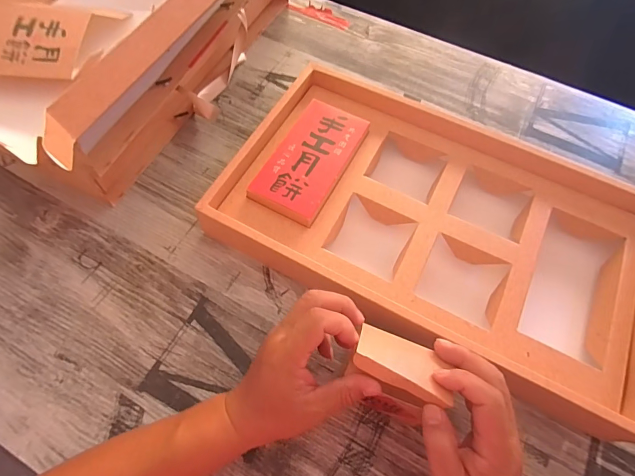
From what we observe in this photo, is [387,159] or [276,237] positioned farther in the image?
[387,159]

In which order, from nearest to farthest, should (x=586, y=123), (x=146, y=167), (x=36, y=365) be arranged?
(x=36, y=365), (x=146, y=167), (x=586, y=123)

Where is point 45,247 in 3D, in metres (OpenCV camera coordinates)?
(-0.328, 0.011, 0.456)

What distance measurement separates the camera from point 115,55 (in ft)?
1.103

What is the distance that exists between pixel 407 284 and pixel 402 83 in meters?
0.359

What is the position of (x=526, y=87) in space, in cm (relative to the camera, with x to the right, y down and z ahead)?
(33.2, -24.1, 64.4)

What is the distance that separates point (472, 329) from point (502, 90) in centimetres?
42.0

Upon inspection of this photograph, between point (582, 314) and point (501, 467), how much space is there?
0.257 metres

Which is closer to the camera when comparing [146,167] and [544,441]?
[544,441]

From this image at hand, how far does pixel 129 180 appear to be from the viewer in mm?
508

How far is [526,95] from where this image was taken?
0.637m

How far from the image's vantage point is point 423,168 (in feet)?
1.771

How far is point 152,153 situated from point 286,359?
37.1 centimetres

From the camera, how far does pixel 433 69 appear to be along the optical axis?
0.652 m

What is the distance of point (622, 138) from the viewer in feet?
2.002

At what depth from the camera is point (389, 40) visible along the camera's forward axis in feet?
2.220

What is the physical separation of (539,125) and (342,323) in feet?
1.598

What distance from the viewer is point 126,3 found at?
1.575 ft

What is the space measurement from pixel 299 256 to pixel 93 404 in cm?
25.5

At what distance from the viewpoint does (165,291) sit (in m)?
0.443

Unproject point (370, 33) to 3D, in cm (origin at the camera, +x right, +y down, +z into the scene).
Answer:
(8.9, -35.5, 68.5)

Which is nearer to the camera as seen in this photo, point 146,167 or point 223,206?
point 223,206

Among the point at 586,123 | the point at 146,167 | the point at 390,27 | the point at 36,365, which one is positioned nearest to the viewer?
the point at 36,365
